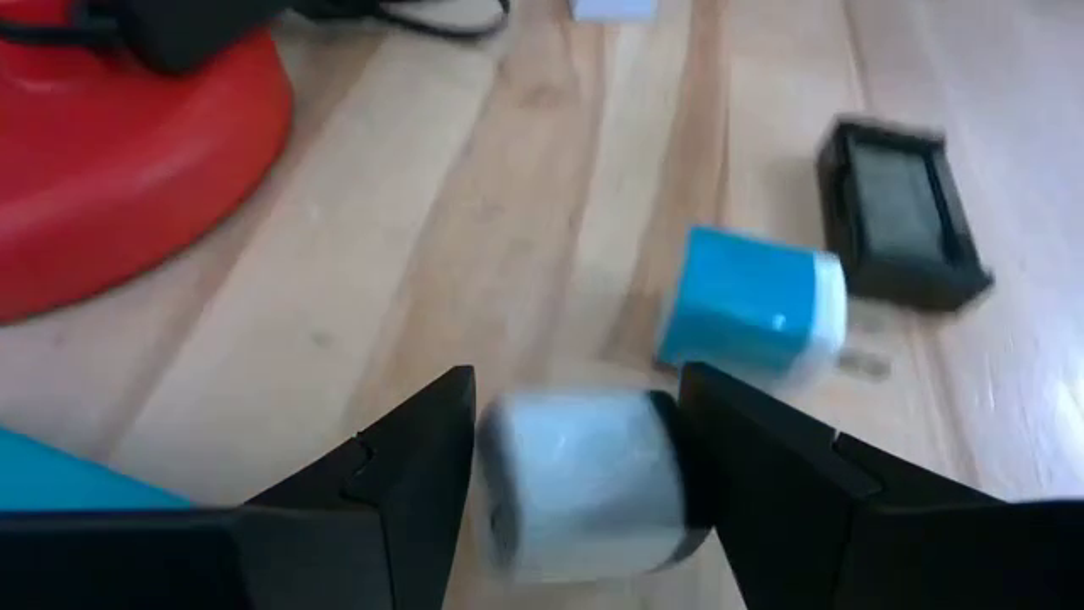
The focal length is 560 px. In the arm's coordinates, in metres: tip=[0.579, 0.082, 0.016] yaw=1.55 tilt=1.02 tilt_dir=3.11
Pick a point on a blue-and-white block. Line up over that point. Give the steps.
Blue-and-white block: at (754, 309)
Spot straight below the gripper: (594, 395)
Gap right in the picture ~ 0.033 m
Gap up in the picture ~ 0.017 m
Picture right, in the arm's axes = (cos(yaw), sin(yaw)) = (cos(1.55), sin(1.55)) = (0.021, 1.000)
Picture up, in the arm's axes = (-sin(yaw), cos(yaw)) = (-1.000, 0.021)
Move = gap right * picture right + gap up * picture up = 0.033 * (0.021, 1.000) + 0.017 * (-1.000, 0.021) = (-0.016, 0.033) m
Goal = tip + move = (0.579, 0.082) + (-0.016, 0.033) = (0.563, 0.115) m
Length of the move = sqrt((-0.016)**2 + 0.033**2) = 0.037 m
Lined up before moving (within 0.02 m)? 0.037 >= 0.02, so no
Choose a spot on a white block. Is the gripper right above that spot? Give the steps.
White block: at (585, 483)
Spot straight below the gripper: (594, 395)
Gap right in the picture ~ -0.005 m
Gap up in the picture ~ -0.022 m
Picture right, in the arm's axes = (cos(yaw), sin(yaw)) = (cos(1.55), sin(1.55)) = (0.021, 1.000)
Picture up, in the arm's axes = (-sin(yaw), cos(yaw)) = (-1.000, 0.021)
Move = gap right * picture right + gap up * picture up = -0.005 * (0.021, 1.000) + (-0.022) * (-1.000, 0.021) = (0.022, -0.005) m
Goal = tip + move = (0.579, 0.082) + (0.022, -0.005) = (0.601, 0.077) m
Length of the move = sqrt(0.022**2 + (-0.005)**2) = 0.023 m
Lined up (within 0.02 m)? 0.023 >= 0.02, so no
